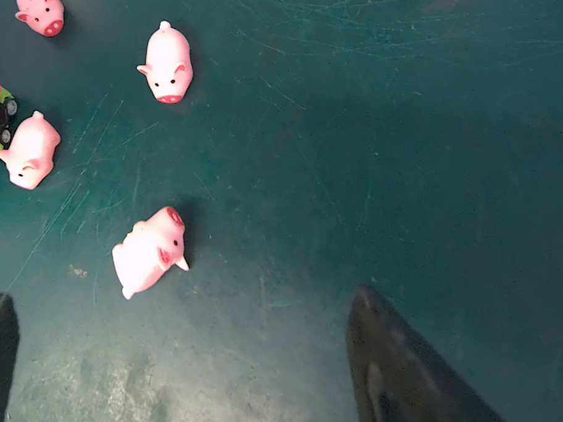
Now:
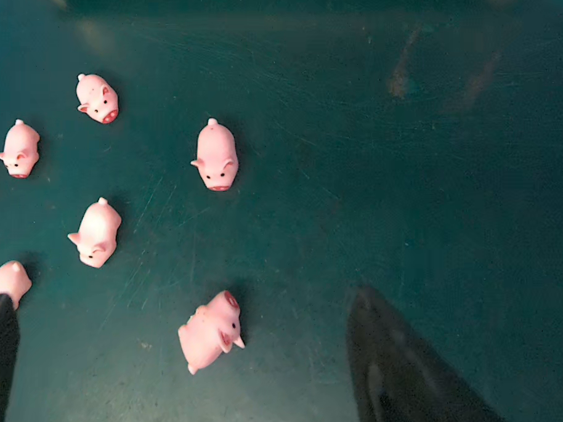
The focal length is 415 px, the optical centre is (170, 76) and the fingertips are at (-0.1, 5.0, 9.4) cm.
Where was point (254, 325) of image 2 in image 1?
[201, 246]
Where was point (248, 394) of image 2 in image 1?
[189, 321]
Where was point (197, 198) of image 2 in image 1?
[145, 113]
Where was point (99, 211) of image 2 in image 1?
[33, 125]
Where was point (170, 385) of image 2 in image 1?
[103, 314]
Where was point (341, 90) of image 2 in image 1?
out of view
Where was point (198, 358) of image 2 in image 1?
[135, 281]
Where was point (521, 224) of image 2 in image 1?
[505, 127]
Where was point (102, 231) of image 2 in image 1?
[36, 147]
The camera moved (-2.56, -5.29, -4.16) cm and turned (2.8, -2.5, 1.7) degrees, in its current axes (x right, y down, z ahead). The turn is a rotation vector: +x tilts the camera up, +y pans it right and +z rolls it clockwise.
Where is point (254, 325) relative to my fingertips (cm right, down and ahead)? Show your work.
Same point in image 1: (201, 246)
Lens distortion: small, but non-square pixels can throw off triangulation
Estimated depth ~ 28.4 cm
Right of the camera ~ 5.7 cm
Down from the camera ~ 16.0 cm
Offset = (right, down, depth) - fingertips = (5.7, 16.0, 28.4) - (-0.1, 5.0, 9.4) = (5.8, 11.0, 19.0) cm
If I closed now, would that point be between the fingertips? no
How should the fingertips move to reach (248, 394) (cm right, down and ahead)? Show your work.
Same point in image 1: (189, 321)
Lens distortion: small, but non-square pixels can throw off triangulation
Estimated depth ~ 27.0 cm
Right of the camera ~ 5.1 cm
Down from the camera ~ 19.4 cm
Offset = (right, down, depth) - fingertips = (5.1, 19.4, 27.0) - (-0.1, 5.0, 9.4) = (5.2, 14.4, 17.6) cm
If I closed now, would that point be between the fingertips? no
